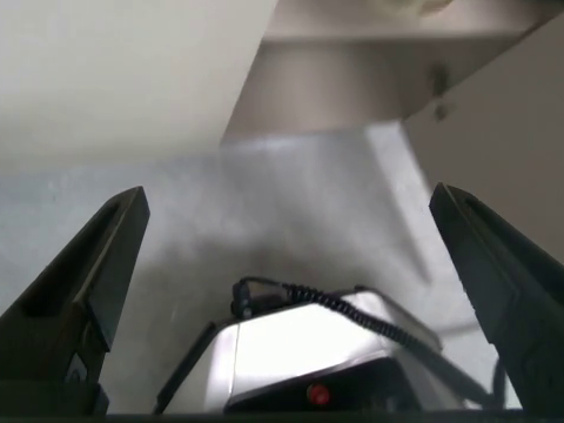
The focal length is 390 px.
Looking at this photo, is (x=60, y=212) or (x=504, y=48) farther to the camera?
(x=60, y=212)

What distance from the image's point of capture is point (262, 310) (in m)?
0.523

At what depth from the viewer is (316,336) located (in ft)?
1.706

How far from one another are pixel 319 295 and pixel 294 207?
1.016 ft

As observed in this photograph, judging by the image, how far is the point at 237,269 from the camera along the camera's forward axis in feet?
2.464

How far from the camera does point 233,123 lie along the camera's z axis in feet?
2.125

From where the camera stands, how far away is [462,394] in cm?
58.3

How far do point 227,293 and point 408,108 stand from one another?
492 millimetres

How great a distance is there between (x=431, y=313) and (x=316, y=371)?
17.35 inches

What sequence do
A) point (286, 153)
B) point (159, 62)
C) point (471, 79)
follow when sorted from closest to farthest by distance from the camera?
point (159, 62), point (471, 79), point (286, 153)

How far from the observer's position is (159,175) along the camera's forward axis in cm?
73.6

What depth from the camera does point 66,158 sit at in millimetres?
533

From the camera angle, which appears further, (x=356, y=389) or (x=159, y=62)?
(x=356, y=389)

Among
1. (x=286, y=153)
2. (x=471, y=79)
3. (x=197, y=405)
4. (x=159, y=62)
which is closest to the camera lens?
(x=159, y=62)

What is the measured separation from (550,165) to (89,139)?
2.002 ft

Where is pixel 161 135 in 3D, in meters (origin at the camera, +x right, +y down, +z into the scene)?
(-0.171, -0.107, 0.533)

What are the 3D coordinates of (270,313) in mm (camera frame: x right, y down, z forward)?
(-15, 136, 510)

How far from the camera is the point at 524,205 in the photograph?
574 mm

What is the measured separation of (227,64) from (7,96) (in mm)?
212

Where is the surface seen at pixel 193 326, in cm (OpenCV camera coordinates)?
(-16.7, 21.6, 70.7)

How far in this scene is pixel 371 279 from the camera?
2.718 ft

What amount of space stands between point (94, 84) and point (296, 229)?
520 mm
